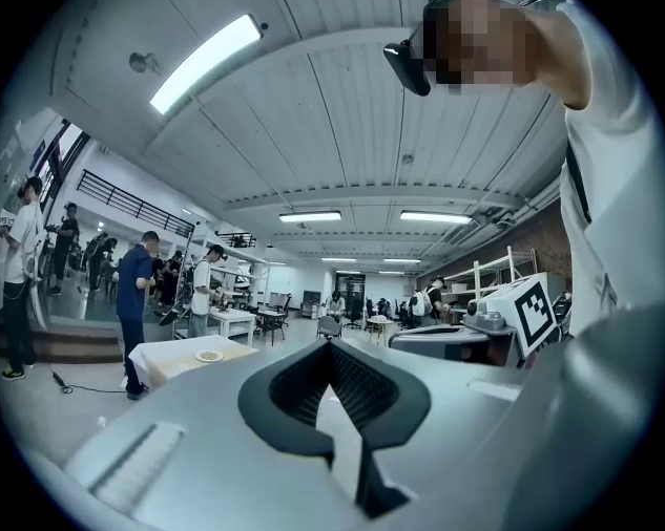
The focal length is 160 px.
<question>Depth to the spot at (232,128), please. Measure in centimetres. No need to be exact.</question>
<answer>About 130 cm.</answer>
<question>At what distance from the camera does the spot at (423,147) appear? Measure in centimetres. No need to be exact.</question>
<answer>About 151 cm.</answer>
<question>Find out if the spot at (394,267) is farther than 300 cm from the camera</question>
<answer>Yes.</answer>
